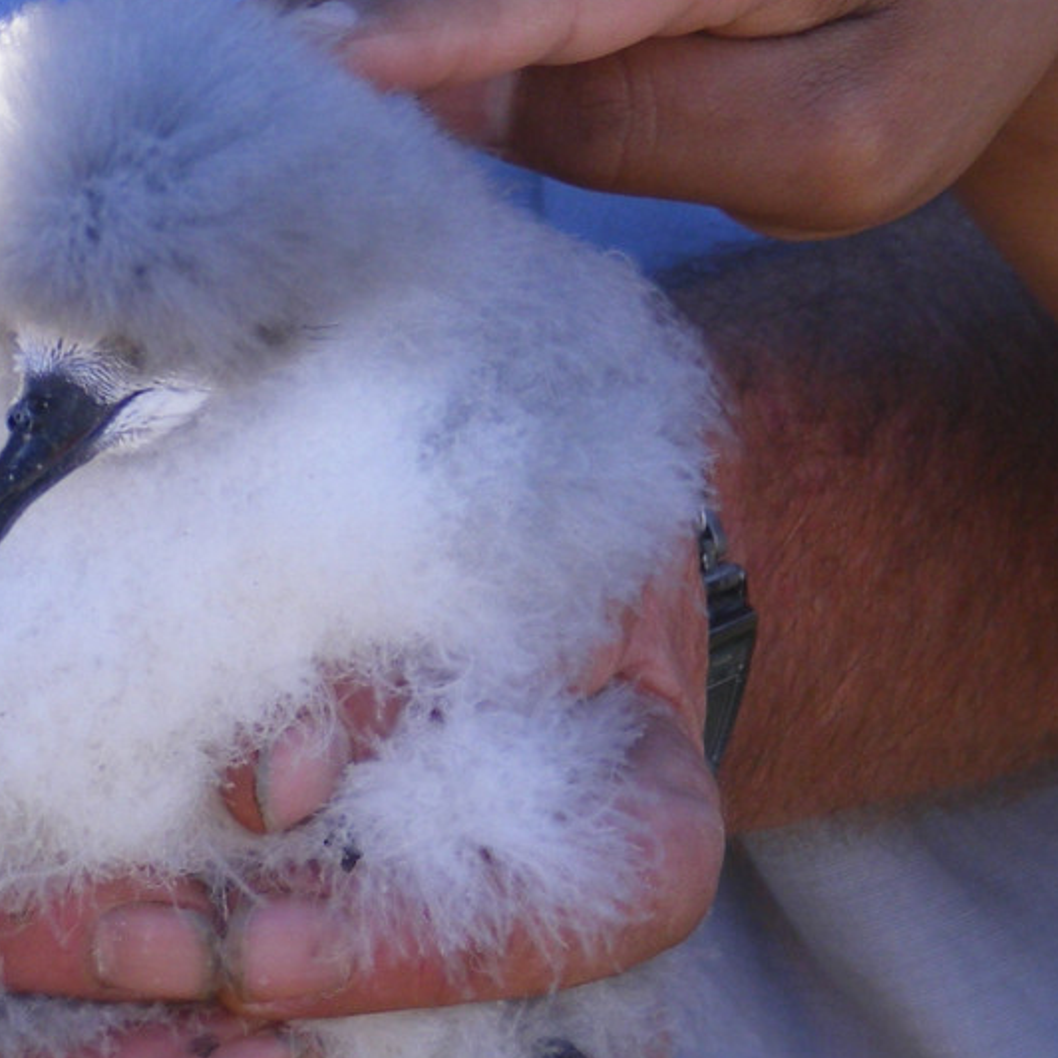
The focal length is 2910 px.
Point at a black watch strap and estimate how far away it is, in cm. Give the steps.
Position in the image: (724, 637)
Opposite edges: (712, 514), (722, 758)
Span in pixels = sqrt((722 - 712)**2 + (758 - 514)**2) = 244 px
Actual span ~ 3.7 cm
Depth = focal length * actual span / span in pixels = 2910 * 3.7 / 244 = 44.1 cm
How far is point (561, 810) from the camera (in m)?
0.39
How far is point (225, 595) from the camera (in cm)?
38.3
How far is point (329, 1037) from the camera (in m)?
0.40
